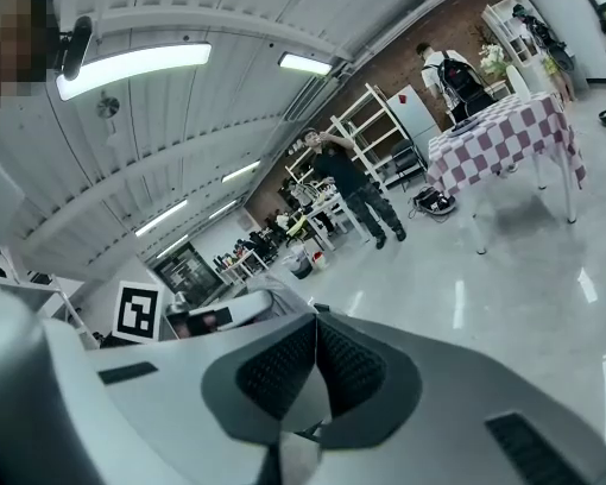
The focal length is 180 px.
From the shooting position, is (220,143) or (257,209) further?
(257,209)

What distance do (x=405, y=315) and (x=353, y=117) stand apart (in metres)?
4.088

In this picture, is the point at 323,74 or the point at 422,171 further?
the point at 422,171

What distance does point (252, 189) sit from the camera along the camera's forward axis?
560.5cm

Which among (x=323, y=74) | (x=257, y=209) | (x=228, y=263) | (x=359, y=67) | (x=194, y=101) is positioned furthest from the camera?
(x=257, y=209)

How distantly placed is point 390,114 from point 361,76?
1277 mm

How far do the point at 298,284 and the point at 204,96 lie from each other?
122.39 inches

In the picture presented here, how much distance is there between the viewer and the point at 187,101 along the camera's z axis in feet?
5.523

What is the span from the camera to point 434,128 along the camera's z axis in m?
2.348

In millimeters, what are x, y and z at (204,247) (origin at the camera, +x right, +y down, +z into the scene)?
(-2832, 188, 4905)

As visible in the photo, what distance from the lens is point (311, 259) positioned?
119.09 inches

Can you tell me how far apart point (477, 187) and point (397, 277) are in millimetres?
1424

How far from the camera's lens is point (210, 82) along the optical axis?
5.392 feet

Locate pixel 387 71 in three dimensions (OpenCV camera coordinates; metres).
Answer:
(1.676, -3.432, 2.460)

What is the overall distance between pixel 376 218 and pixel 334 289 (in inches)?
54.17

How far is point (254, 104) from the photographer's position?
268.1 cm

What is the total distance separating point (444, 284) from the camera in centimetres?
104.1

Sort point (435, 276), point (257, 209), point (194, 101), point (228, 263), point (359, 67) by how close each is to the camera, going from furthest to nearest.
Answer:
point (257, 209) → point (228, 263) → point (359, 67) → point (194, 101) → point (435, 276)

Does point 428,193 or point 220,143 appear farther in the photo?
point 220,143

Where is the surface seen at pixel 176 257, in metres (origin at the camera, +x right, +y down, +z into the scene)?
(-3.608, 0.477, 4.618)

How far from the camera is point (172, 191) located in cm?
342.9

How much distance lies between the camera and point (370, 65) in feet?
8.363

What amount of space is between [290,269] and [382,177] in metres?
3.026
